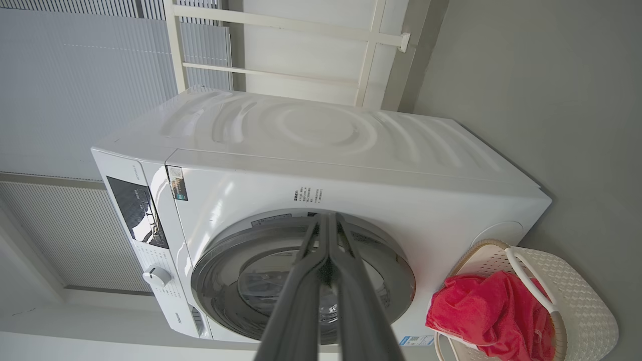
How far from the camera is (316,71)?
3.983 ft

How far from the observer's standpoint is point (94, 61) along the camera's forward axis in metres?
1.045

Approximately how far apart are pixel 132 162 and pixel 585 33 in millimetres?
822

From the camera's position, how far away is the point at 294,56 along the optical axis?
117.3cm

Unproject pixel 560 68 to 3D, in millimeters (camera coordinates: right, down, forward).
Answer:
(478, -256, 455)

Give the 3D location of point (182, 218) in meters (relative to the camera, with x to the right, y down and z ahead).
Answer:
(-0.253, 0.037, 0.450)

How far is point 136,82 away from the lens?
110.2 centimetres

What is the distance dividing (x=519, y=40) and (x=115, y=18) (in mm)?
1430

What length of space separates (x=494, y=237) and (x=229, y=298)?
1.889ft

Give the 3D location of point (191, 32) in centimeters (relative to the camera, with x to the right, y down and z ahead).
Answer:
(-55.4, -71.9, 104.0)

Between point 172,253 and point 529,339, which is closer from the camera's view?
point 529,339

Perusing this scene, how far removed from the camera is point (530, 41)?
527mm

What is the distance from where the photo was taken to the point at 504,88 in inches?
23.83

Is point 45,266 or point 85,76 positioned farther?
point 45,266

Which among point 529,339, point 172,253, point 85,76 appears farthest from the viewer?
point 85,76

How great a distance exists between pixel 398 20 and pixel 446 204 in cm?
108.0

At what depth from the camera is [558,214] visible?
0.444 m

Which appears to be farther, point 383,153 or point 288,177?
point 383,153

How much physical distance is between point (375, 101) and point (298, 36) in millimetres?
490

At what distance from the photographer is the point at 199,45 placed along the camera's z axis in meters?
1.066

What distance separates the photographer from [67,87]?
108.1 centimetres

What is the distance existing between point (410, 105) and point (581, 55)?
709mm

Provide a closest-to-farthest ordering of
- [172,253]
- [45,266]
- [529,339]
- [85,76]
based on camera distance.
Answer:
[529,339], [172,253], [85,76], [45,266]
